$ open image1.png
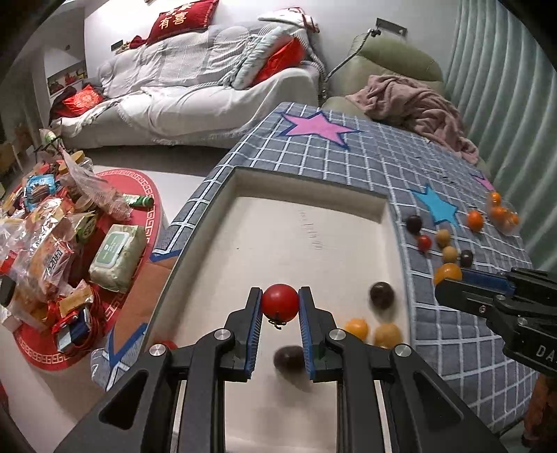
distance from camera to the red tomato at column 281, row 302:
0.107 m
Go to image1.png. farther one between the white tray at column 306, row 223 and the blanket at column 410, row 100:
the blanket
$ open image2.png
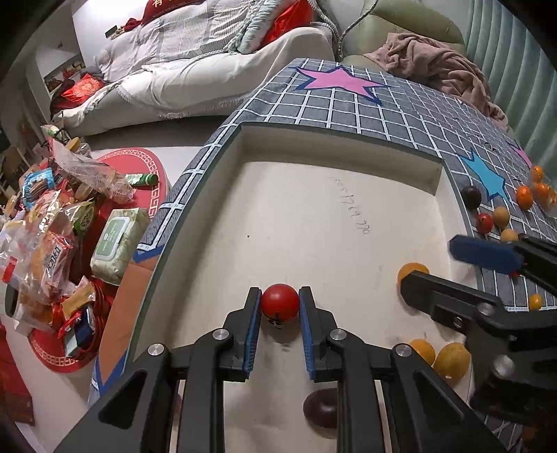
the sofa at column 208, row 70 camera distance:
0.768 m
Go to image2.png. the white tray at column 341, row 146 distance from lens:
0.183 m
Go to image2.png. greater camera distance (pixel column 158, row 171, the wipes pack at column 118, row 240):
pixel column 158, row 171
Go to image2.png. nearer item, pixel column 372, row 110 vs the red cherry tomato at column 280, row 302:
the red cherry tomato at column 280, row 302
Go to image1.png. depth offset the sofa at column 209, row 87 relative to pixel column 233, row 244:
0.777 m
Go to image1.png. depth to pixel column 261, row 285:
0.202 m
